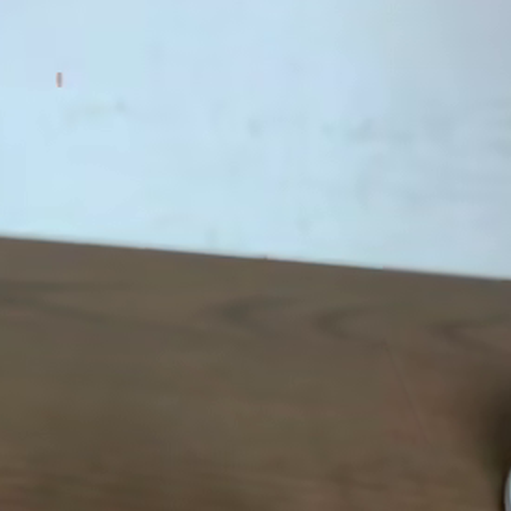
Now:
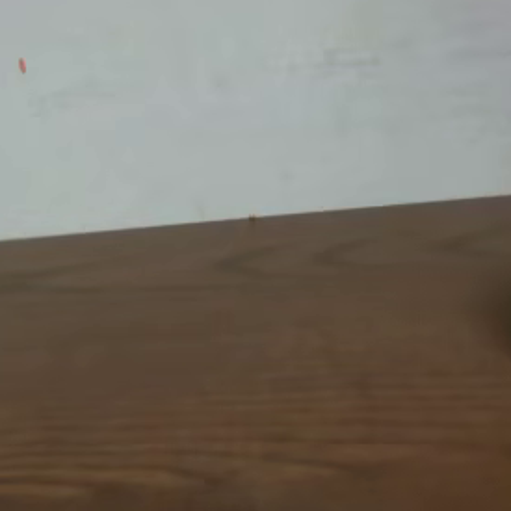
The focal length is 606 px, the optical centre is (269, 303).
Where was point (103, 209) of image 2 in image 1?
[115, 223]
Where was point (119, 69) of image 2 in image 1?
[156, 98]
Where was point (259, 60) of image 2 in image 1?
[295, 114]
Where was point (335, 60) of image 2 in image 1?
[369, 127]
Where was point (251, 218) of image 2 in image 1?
[259, 256]
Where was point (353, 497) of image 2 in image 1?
out of view
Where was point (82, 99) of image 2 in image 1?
[114, 119]
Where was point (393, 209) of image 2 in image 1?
[396, 273]
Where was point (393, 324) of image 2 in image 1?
[378, 413]
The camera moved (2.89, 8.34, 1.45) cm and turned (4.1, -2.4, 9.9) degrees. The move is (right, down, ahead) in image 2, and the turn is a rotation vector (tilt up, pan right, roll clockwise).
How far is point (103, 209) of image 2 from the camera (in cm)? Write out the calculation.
Match in image 1: (115, 223)
Lens distortion: small
With the camera's turn undone = (115, 223) rotated by (-4.1, 2.4, -9.9) degrees = (135, 292)
Disparity in y = 292 - 209 = 83 px
Pixels from centre = 292 - 303 = -11 px
Depth = (focal length * move down - pixels from centre * move ahead) / disparity = (606 * 8.34 - (-11) * 1.45) / 83 = (5054.04 - (-15.95)) / 83 = 5069.99 / 83 = 61.1 cm
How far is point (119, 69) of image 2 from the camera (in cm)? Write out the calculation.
Match in image 1: (156, 98)
Lens distortion: small
With the camera's turn undone = (156, 98) rotated by (-4.1, 2.4, -9.9) degrees = (155, 166)
Disparity in y = 166 - 69 = 97 px
Pixels from centre = 166 - 303 = -137 px
Depth = (focal length * move down - pixels from centre * move ahead) / disparity = (606 * 8.34 - (-137) * 1.45) / 97 = (5054.04 - (-198.65)) / 97 = 5252.69 / 97 = 54.2 cm
